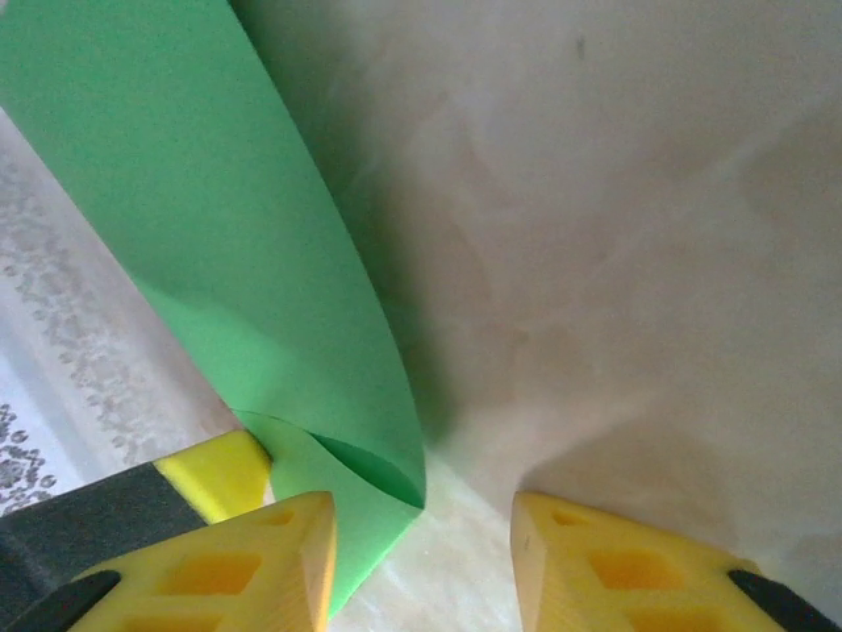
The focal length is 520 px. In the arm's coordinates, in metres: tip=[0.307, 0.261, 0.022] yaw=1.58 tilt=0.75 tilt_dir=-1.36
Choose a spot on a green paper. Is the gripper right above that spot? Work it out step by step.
Green paper: at (148, 102)
Going straight down, the gripper lands at: (465, 477)
Offset right in the image ~ -0.072 m
Offset up in the image ~ 0.061 m
Image right, in the arm's axes = (cos(yaw), sin(yaw)) = (cos(1.58), sin(1.58)) = (-0.009, 1.000)
Image up, in the arm's axes = (-sin(yaw), cos(yaw)) = (-1.000, -0.009)
Move = offset right * image right + offset up * image up = -0.072 * (-0.009, 1.000) + 0.061 * (-1.000, -0.009) = (-0.060, -0.073) m
Target = tip + move = (0.307, 0.261) + (-0.060, -0.073) = (0.247, 0.188) m
Length of the move = sqrt((-0.060)**2 + (-0.073)**2) = 0.094 m
Lined up (within 0.02 m)? 0.094 >= 0.02, so no
